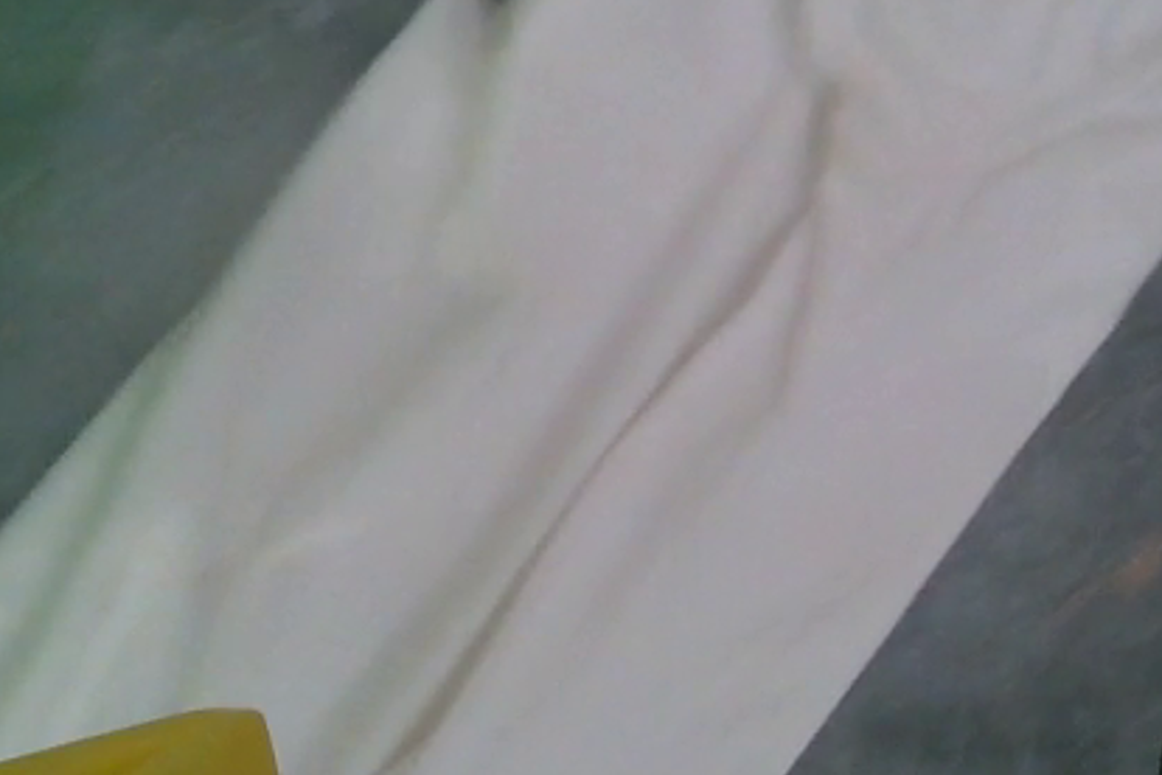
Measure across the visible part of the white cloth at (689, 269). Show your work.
Physical size ≈ 20.3 cm
Edge pixels: (400, 41), (979, 499)
Size in the image = √((979 − 400)² + (499 − 41)²) = 738 px
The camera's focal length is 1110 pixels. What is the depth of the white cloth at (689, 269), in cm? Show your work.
Depth = focal length × physical size / size in the image = 1110 × 20.3 / 738 = 30.5 cm
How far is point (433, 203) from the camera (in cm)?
28.2
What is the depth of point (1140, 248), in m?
0.330
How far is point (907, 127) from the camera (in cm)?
31.2
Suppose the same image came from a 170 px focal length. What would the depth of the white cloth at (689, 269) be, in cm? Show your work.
Depth = focal length × physical size / size in the image = 170 × 20.3 / 738 = 4.7 cm
